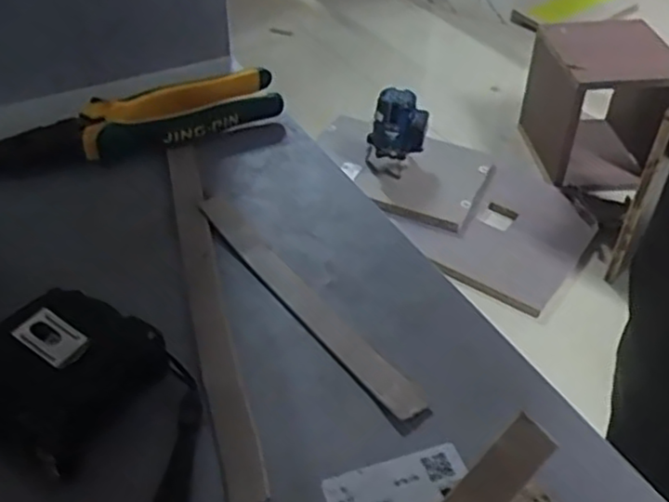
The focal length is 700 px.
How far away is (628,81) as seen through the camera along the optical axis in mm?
1437

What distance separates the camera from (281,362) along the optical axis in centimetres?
33.2

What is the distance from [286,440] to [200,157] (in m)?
0.217

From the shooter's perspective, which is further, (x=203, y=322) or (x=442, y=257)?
(x=442, y=257)

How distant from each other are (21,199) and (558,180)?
48.58 inches

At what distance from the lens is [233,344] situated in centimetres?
33.6

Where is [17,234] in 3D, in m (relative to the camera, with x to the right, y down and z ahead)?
(-0.179, -0.009, 0.393)

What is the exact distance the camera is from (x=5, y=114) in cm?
48.9

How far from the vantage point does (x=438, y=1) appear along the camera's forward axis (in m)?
2.408

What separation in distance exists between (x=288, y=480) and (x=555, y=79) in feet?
4.645

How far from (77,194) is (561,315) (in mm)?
969

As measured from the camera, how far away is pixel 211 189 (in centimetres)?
42.3

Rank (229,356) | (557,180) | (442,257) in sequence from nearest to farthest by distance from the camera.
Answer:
(229,356) < (442,257) < (557,180)

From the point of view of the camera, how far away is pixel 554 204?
4.674ft

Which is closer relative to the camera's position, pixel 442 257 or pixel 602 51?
pixel 442 257

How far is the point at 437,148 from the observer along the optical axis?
1.498 meters

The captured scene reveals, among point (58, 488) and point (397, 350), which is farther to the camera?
point (397, 350)

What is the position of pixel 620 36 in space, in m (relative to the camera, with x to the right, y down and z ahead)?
(0.609, -0.456, 1.494)

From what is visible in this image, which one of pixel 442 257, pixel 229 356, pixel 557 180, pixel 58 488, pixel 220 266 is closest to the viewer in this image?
pixel 58 488

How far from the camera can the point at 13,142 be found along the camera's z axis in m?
0.430

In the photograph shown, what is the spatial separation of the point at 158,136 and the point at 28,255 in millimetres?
111

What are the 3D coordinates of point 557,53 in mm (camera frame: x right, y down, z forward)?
(479, -423, 1501)

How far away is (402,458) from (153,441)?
105 mm
